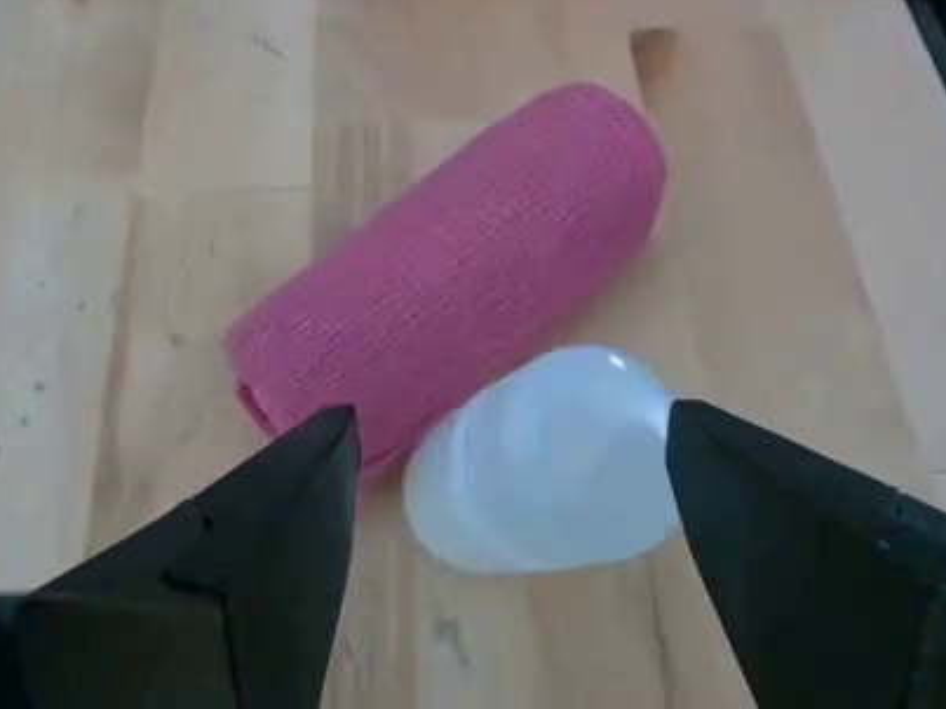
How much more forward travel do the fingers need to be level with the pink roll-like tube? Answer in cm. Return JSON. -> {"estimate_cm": 4.1}
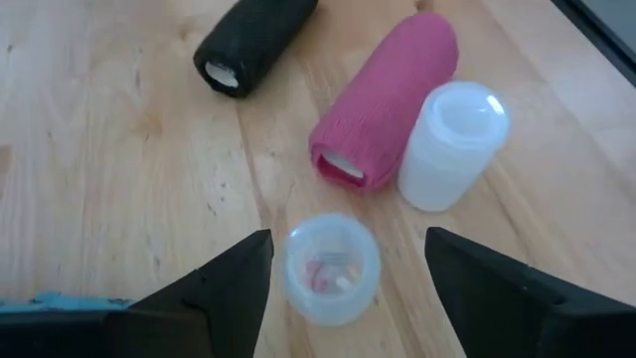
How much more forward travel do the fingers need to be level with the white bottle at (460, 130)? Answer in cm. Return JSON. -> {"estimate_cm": 2.0}
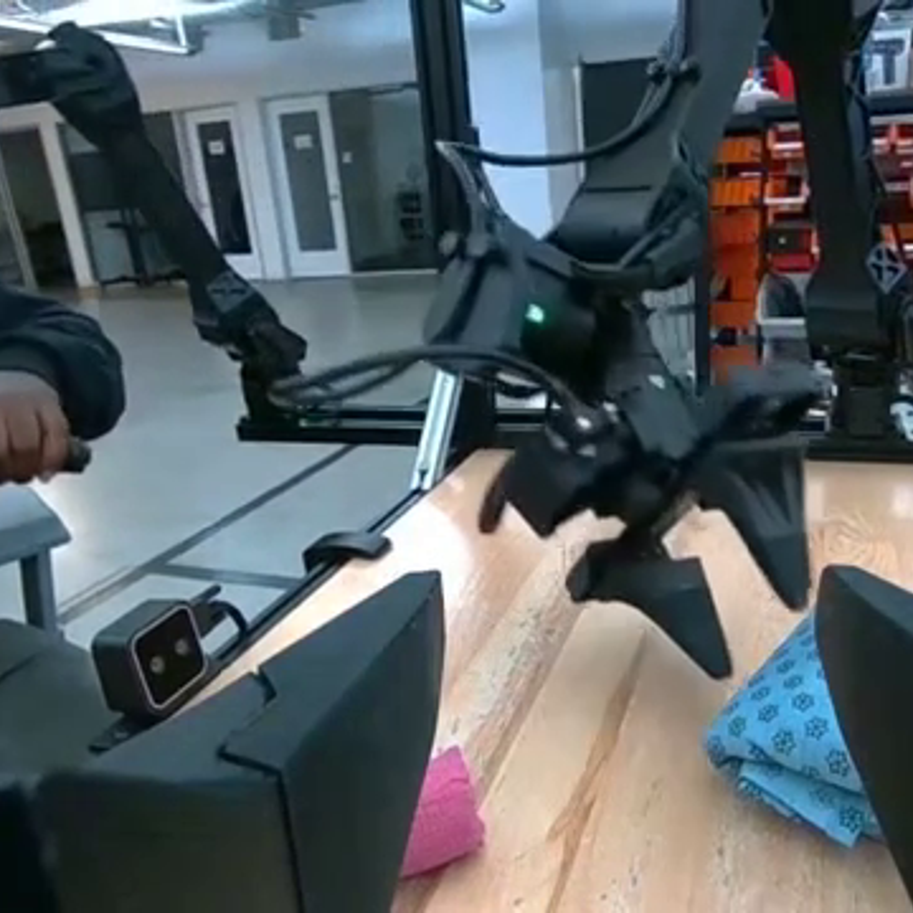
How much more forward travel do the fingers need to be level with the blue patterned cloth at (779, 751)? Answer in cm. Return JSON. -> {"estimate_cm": 16.3}
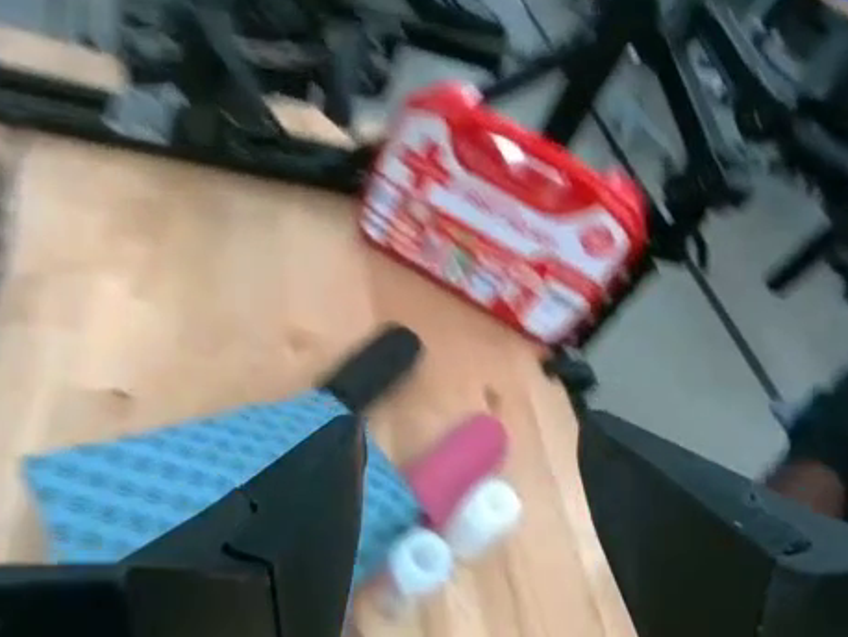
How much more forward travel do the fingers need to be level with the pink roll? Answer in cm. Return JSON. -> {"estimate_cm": 27.8}
